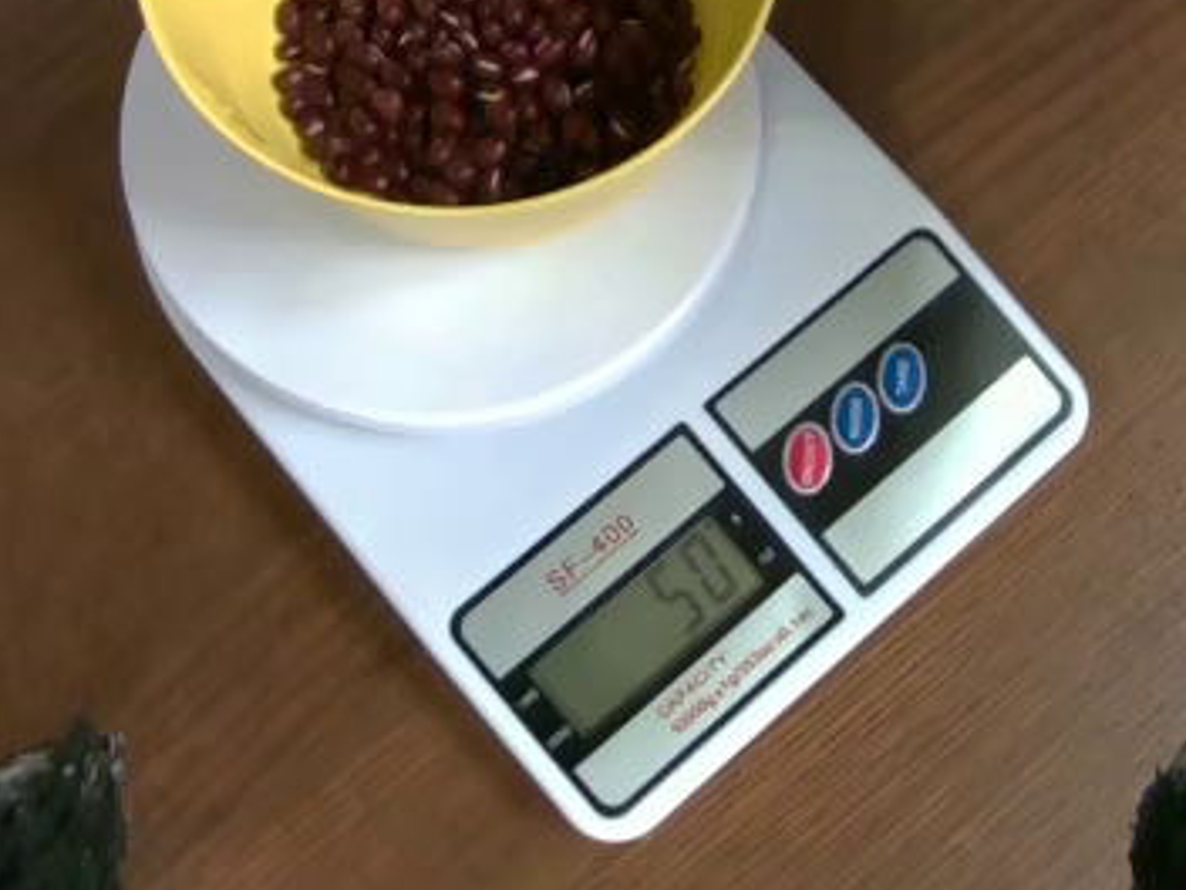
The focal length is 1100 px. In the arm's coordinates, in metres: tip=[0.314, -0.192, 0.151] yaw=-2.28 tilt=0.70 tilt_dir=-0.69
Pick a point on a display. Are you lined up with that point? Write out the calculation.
Display: at (658, 621)
Spot straight below the gripper: (655, 746)
Gap right in the picture: about 0.001 m
Gap up in the picture: about 0.026 m
Picture right, in the arm's axes = (cos(yaw), sin(yaw)) = (cos(-2.28), sin(-2.28)) = (-0.651, -0.759)
Picture up, in the arm's axes = (-sin(yaw), cos(yaw)) = (0.759, -0.651)
Move = gap right * picture right + gap up * picture up = 0.001 * (-0.651, -0.759) + 0.026 * (0.759, -0.651) = (0.019, -0.018) m
Goal = tip + move = (0.314, -0.192) + (0.019, -0.018) = (0.333, -0.210) m
Distance to move = sqrt(0.019^2 + (-0.018)^2) = 0.026 m
Lined up (within 0.02 m)? 0.026 >= 0.02, so no
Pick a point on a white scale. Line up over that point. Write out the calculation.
White scale: at (658, 433)
Spot straight below the gripper: (655, 746)
Gap right in the picture: about 0.001 m
Gap up in the picture: about 0.067 m
Picture right, in the arm's axes = (cos(yaw), sin(yaw)) = (cos(-2.28), sin(-2.28)) = (-0.651, -0.759)
Picture up, in the arm's axes = (-sin(yaw), cos(yaw)) = (0.759, -0.651)
Move = gap right * picture right + gap up * picture up = 0.001 * (-0.651, -0.759) + 0.067 * (0.759, -0.651) = (0.050, -0.044) m
Goal = tip + move = (0.314, -0.192) + (0.050, -0.044) = (0.364, -0.236) m
Distance to move = sqrt(0.050^2 + (-0.044)^2) = 0.067 m
Lined up before moving (within 0.02 m)? 0.067 >= 0.02, so no
